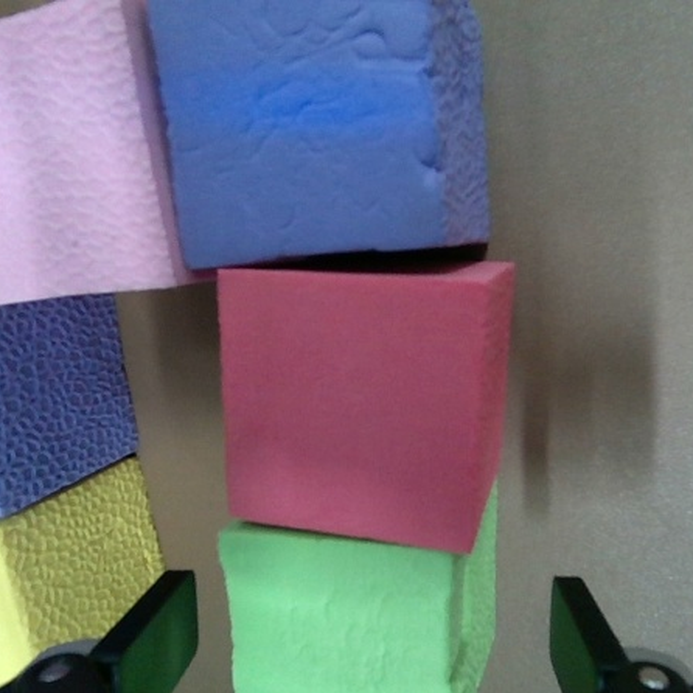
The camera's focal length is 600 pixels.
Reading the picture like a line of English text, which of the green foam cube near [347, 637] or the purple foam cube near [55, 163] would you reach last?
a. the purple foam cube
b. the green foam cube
b. the green foam cube
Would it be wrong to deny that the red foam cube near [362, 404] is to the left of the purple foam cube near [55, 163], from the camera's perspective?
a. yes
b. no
b. no
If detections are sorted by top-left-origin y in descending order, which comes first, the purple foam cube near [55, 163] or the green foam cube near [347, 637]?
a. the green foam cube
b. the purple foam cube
a. the green foam cube
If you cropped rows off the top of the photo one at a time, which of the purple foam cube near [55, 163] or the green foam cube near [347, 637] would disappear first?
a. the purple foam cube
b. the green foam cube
a. the purple foam cube
